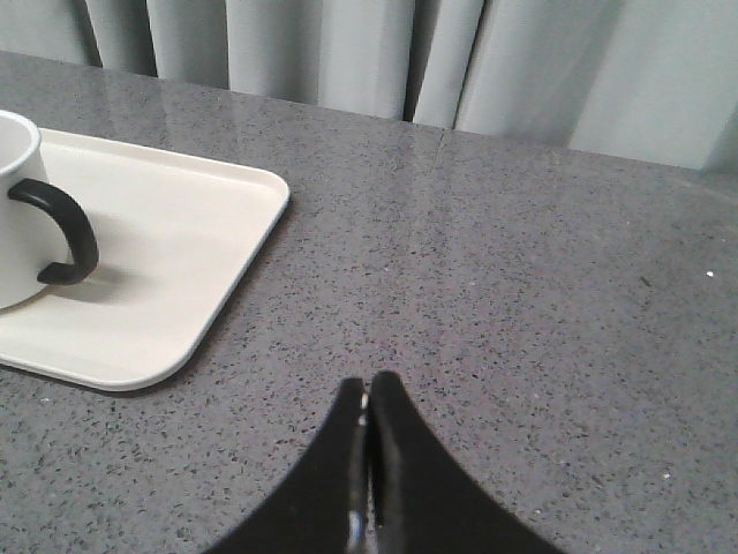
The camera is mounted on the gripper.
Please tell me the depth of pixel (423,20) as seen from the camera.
roughly 20.7 inches
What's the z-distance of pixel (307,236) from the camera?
roughly 16.2 inches
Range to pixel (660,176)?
roughly 20.3 inches
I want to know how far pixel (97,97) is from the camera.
roughly 22.0 inches
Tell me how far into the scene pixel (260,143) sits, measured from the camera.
roughly 20.2 inches
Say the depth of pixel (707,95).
roughly 19.5 inches
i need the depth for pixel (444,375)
roughly 12.6 inches
